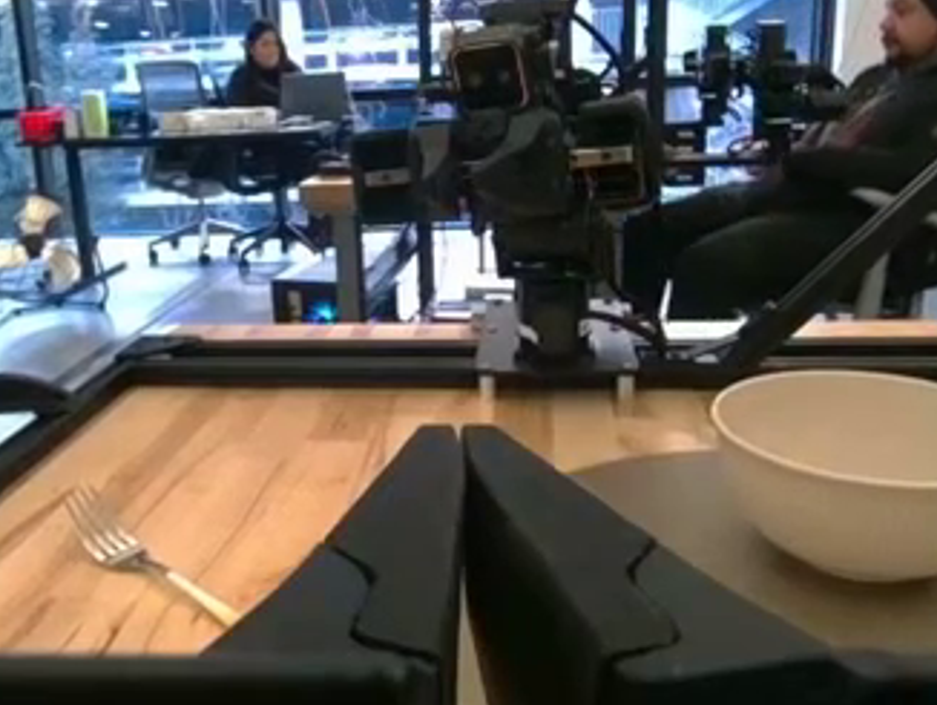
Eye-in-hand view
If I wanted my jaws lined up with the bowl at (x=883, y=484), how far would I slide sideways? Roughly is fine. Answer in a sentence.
The sideways correction needed to align the end effector with the bowl at (x=883, y=484) is 22 centimetres right.
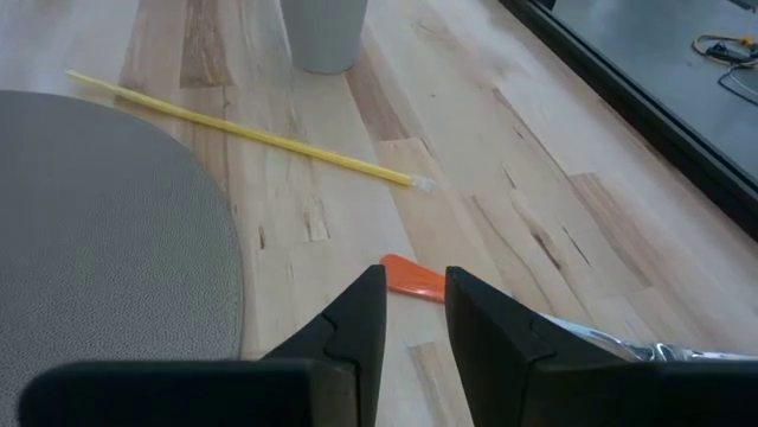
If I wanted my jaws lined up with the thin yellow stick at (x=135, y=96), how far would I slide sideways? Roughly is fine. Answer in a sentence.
The sideways correction needed to align the end effector with the thin yellow stick at (x=135, y=96) is 19 centimetres left.
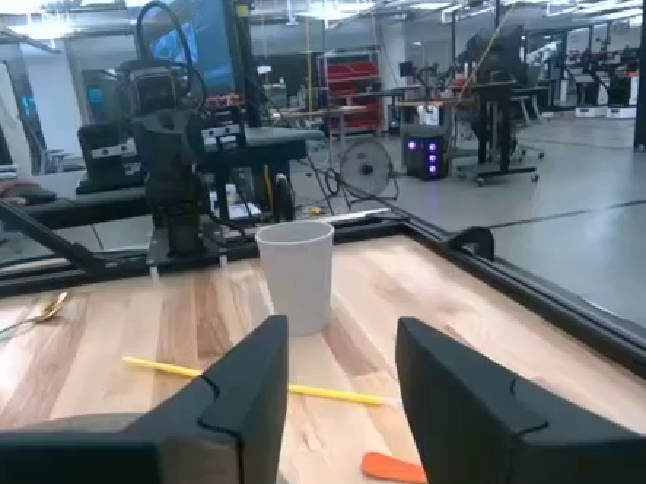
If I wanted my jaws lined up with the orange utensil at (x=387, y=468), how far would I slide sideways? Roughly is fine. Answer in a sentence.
The sideways correction needed to align the end effector with the orange utensil at (x=387, y=468) is 5 centimetres right.
